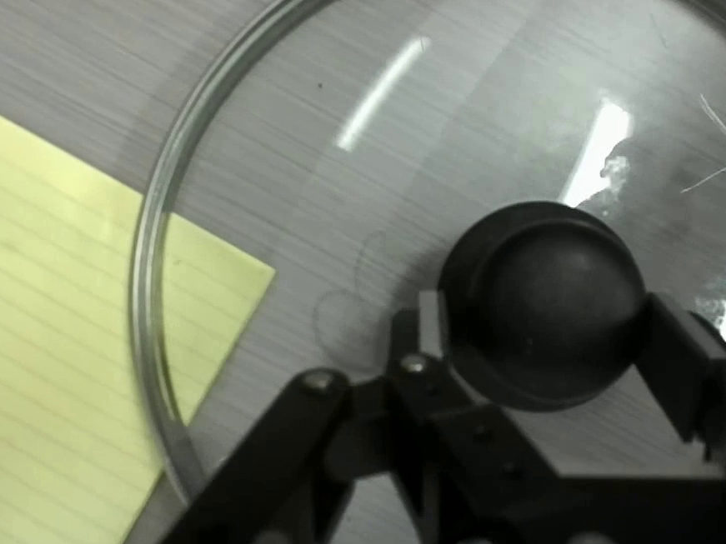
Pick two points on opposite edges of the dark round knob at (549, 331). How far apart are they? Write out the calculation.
Real size ≈ 5.6 cm
Edge pixels: (526, 202), (563, 407)
Apparent size = sqrt((563 - 526)^2 + (407 - 202)^2) = 208 px
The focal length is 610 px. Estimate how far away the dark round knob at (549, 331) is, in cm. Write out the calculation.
Depth = focal length * real size / apparent size = 610 * 5.6 / 208 = 16.4 cm
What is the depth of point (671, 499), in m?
0.092
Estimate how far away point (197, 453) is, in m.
0.210
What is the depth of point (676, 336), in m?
0.141
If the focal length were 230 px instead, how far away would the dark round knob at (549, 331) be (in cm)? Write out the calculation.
Depth = focal length * real size / apparent size = 230 * 5.6 / 208 = 6.2 cm
